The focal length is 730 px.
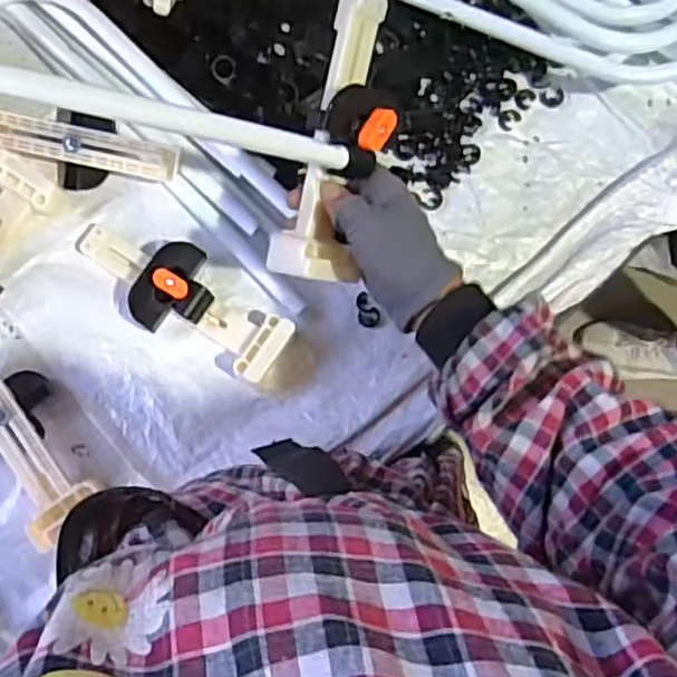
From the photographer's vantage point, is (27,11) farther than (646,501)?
Yes

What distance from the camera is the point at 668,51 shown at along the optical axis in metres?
0.68

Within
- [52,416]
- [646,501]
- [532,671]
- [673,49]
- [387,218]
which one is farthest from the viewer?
[673,49]

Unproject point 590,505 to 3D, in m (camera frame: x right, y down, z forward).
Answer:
(0.129, 0.086, 0.393)

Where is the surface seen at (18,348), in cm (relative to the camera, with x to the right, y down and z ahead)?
(-27.6, 0.9, 60.5)

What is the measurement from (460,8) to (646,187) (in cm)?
23.3

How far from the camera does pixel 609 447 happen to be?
39.5 centimetres

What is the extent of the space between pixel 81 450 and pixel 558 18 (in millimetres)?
581

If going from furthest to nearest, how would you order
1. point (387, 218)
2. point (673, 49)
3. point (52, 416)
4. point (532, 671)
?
point (673, 49) > point (52, 416) > point (387, 218) > point (532, 671)

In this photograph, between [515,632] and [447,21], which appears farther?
[447,21]

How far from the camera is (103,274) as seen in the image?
62.0 cm

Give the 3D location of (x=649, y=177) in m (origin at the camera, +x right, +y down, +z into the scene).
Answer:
(0.277, -0.145, 0.677)

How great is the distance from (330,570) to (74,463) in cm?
43.4

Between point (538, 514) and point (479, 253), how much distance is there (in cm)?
30.8

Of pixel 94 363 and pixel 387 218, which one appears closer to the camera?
pixel 387 218

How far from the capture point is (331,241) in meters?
0.52

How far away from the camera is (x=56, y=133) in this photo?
602 mm

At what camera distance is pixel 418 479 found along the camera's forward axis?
0.50 metres

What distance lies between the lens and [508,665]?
0.629 feet

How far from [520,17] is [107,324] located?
481 mm

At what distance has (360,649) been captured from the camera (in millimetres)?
191

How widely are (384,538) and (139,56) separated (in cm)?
54.0

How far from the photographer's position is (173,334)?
624 mm
